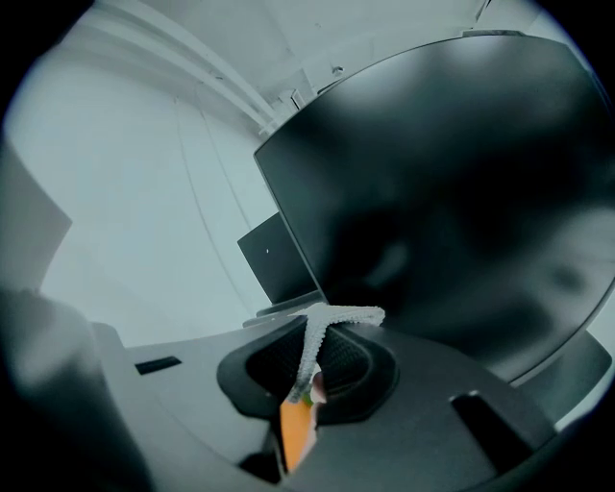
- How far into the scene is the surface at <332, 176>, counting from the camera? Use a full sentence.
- The surface at <332, 176> appears at a camera distance of 76mm.
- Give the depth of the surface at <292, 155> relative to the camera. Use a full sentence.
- Seen from the camera, the surface at <292, 155> lies at a depth of 83mm.
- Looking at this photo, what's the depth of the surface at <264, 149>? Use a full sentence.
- The surface at <264, 149> has a depth from the camera of 92mm.
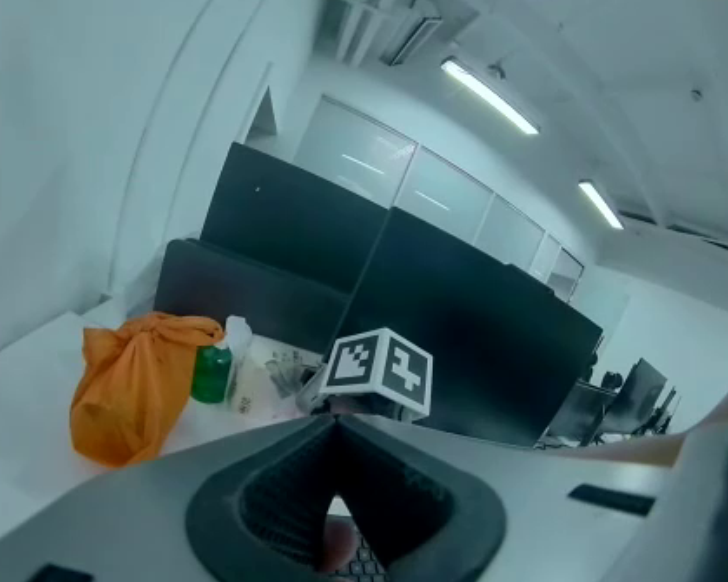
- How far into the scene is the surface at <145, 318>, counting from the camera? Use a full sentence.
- The surface at <145, 318> appears at a camera distance of 304mm.
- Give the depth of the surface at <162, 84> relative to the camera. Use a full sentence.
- Seen from the camera, the surface at <162, 84> lies at a depth of 453mm.
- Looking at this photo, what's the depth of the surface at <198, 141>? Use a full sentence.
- The surface at <198, 141> has a depth from the camera of 815mm.
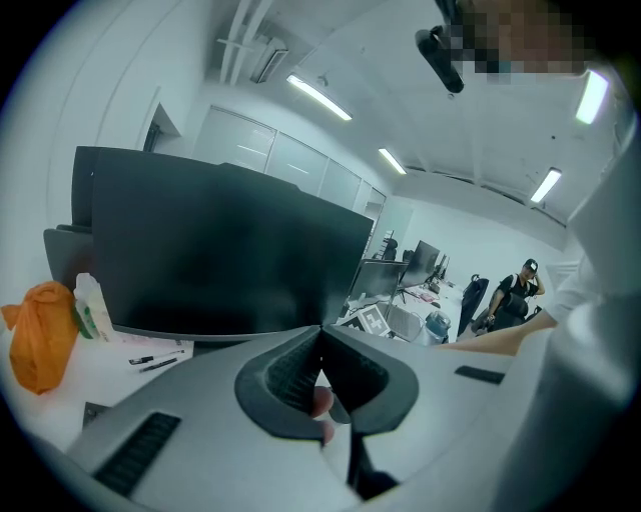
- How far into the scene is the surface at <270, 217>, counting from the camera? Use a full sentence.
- The surface at <270, 217> appears at a camera distance of 234mm.
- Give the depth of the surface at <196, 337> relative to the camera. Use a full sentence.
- Seen from the camera, the surface at <196, 337> lies at a depth of 228mm.
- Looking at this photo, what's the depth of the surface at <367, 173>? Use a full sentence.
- The surface at <367, 173> has a depth from the camera of 3645mm.
